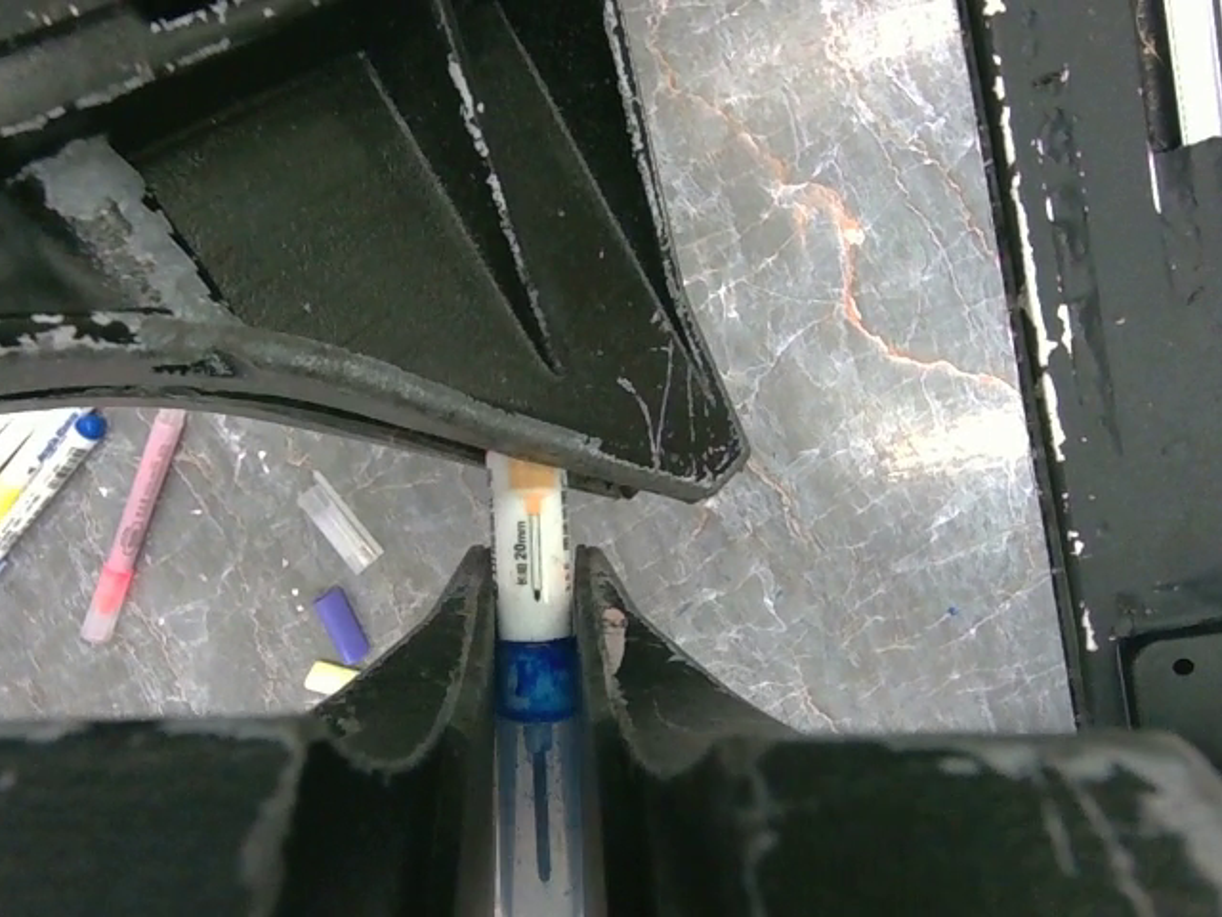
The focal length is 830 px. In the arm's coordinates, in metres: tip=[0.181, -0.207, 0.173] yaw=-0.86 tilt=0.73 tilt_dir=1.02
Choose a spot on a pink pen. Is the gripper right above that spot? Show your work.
Pink pen: at (130, 516)
Spot straight below the gripper: (662, 427)
Offset right in the image ≈ -0.227 m
Offset up in the image ≈ -0.045 m
Image right, in the arm's axes = (cos(yaw), sin(yaw)) = (cos(-0.86), sin(-0.86)) = (0.652, -0.758)
Image up, in the arm's axes = (-sin(yaw), cos(yaw)) = (0.758, 0.652)
Move = offset right * image right + offset up * image up = -0.227 * (0.652, -0.758) + (-0.045) * (0.758, 0.652) = (-0.182, 0.143) m
New position = tip + move = (0.181, -0.207) + (-0.182, 0.143) = (-0.001, -0.064) m
Distance to move = sqrt((-0.182)^2 + 0.143^2) = 0.231 m
Lined up (within 0.02 m)? 0.231 >= 0.02, so no
